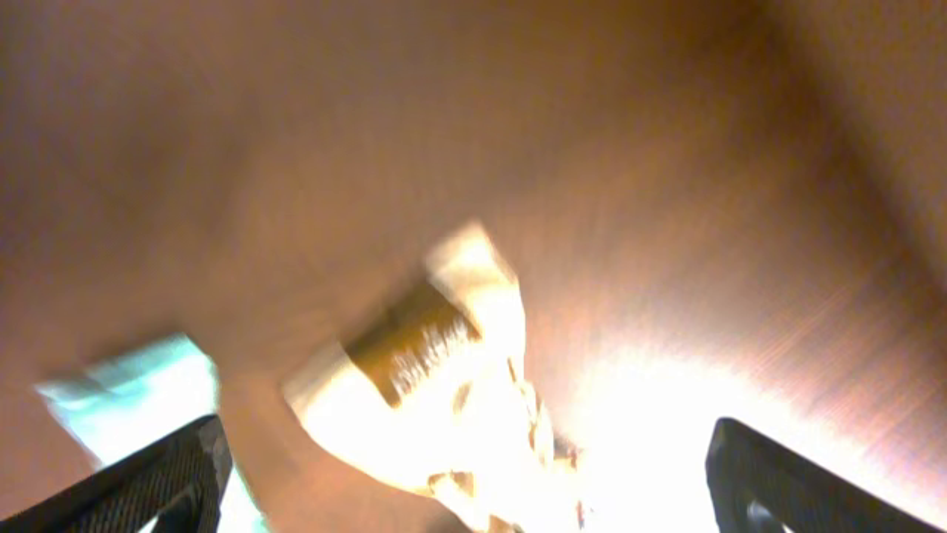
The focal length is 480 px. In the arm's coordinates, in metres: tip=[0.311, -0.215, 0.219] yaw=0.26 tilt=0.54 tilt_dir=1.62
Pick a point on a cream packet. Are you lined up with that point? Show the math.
Cream packet: at (431, 372)
Where the gripper would land: (429, 357)
Gap right in the picture ≈ 0.001 m
Gap up in the picture ≈ -0.009 m
Picture right, in the arm's axes = (cos(yaw), sin(yaw)) = (cos(0.26), sin(0.26)) = (0.966, 0.257)
Picture up, in the arm's axes = (-sin(yaw), cos(yaw)) = (-0.257, 0.966)
Move = gap right · picture right + gap up · picture up = 0.001 · (0.966, 0.257) + (-0.009) · (-0.257, 0.966) = (0.003, -0.008) m
New position = tip + move = (0.311, -0.215) + (0.003, -0.008) = (0.314, -0.223) m
Distance to move = √(0.003² + (-0.008)²) = 0.009 m
Lined up (within 0.02 m)? 0.009 < 0.02, so yes
